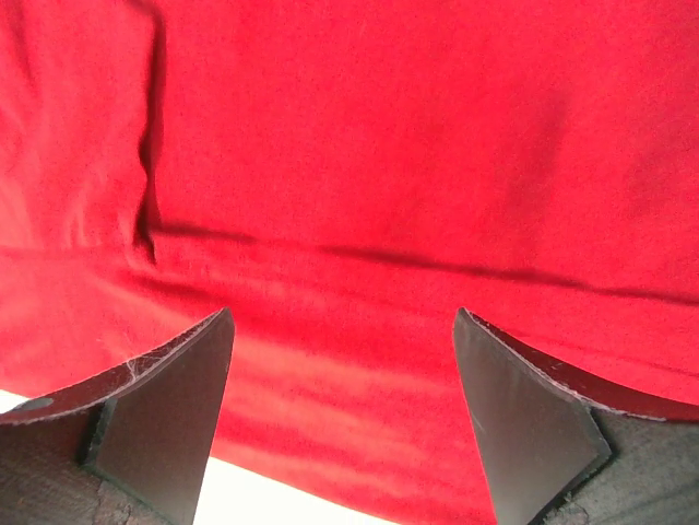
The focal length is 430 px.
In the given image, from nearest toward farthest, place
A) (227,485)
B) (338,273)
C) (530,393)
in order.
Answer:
1. (530,393)
2. (338,273)
3. (227,485)

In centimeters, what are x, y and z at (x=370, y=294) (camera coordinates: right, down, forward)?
(1.1, 1.4, 19.4)

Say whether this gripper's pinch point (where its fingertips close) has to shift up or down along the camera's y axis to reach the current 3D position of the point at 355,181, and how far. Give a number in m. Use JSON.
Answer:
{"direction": "up", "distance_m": 0.055}

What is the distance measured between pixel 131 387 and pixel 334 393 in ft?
0.47

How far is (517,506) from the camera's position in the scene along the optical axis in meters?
0.10

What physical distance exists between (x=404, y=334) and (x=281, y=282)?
62 mm

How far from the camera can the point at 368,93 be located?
166mm

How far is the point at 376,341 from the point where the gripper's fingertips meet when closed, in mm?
56

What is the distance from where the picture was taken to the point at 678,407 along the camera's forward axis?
6.9cm

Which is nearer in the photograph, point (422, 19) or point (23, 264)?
point (422, 19)

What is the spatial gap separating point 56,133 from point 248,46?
0.345 feet

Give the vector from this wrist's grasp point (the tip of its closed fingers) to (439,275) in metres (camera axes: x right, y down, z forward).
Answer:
(0.041, -0.016, 0.034)

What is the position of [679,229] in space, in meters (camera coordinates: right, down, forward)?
(0.123, -0.013, 0.156)

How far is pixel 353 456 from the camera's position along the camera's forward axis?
22.9 cm

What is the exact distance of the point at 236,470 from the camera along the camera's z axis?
254 millimetres

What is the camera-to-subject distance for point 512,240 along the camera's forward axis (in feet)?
0.56

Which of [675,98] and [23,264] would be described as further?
[23,264]

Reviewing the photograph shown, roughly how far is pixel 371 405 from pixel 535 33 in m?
0.17

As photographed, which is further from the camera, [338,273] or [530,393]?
[338,273]

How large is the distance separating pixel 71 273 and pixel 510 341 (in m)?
0.22

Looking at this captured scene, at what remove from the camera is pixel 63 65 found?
18.7 centimetres

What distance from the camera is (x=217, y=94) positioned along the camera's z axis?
0.18 meters

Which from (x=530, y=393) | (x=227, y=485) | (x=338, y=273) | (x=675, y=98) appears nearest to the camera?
(x=530, y=393)

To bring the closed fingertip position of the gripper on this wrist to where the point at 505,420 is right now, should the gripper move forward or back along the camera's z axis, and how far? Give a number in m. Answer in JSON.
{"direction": "back", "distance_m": 0.047}

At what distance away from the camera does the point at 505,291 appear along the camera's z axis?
0.18m

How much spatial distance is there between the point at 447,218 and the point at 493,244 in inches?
0.85

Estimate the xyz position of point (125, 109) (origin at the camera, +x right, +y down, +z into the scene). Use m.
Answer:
(-0.098, -0.068, 0.187)
